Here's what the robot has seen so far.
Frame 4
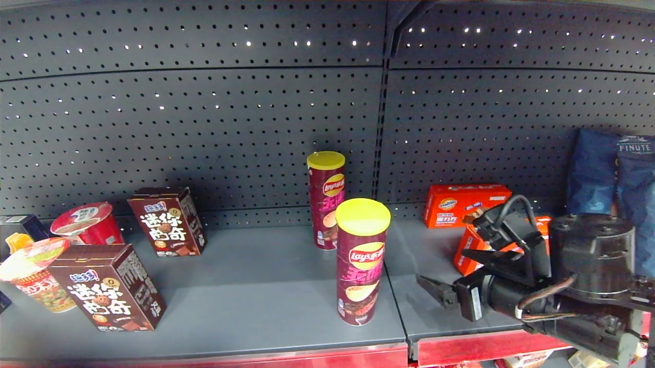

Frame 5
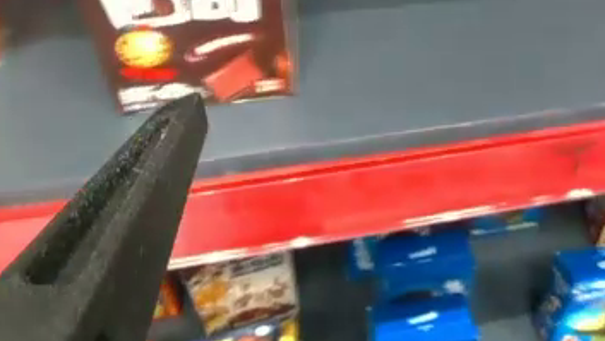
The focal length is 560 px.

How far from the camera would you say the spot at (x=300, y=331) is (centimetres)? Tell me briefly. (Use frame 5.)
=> Approximately 63.4 cm.
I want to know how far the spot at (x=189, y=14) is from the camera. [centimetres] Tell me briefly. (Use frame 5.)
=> About 26.5 cm.
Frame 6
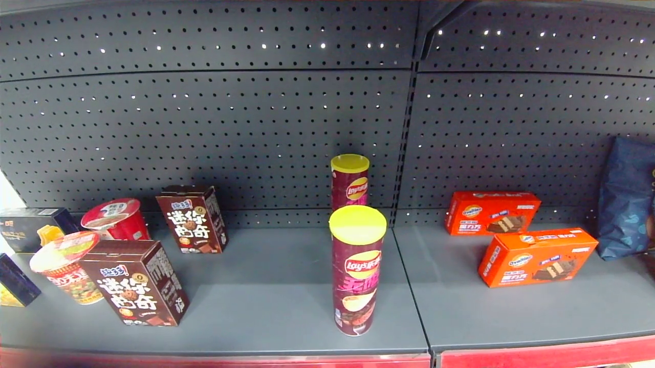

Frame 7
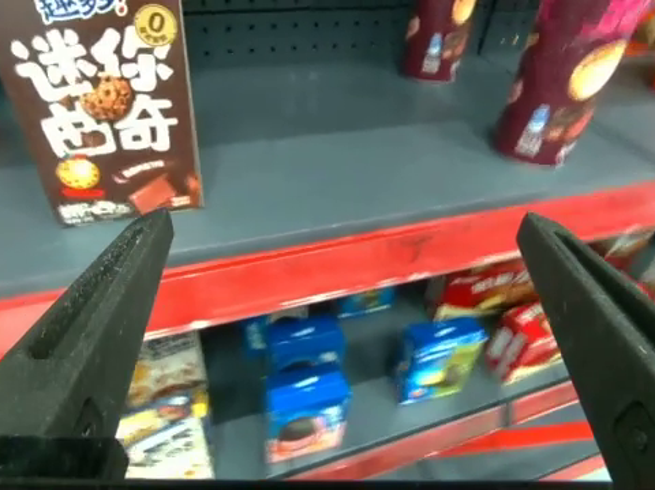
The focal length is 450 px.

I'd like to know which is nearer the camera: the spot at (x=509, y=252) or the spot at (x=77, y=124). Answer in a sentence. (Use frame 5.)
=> The spot at (x=77, y=124) is the nearer one.
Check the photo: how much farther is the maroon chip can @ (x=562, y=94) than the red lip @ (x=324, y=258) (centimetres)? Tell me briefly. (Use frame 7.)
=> Roughly 4.9 cm farther from the camera.
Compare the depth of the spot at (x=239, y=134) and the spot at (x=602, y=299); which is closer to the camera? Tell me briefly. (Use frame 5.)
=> The spot at (x=239, y=134), it seems.
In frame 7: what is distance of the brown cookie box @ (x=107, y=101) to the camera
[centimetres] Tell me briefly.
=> Maybe 23.8 cm.
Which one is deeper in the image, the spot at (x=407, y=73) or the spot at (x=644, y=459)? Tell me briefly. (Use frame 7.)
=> The spot at (x=407, y=73), by depth.
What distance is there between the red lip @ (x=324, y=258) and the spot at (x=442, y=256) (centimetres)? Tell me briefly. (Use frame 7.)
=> Roughly 9.4 cm.
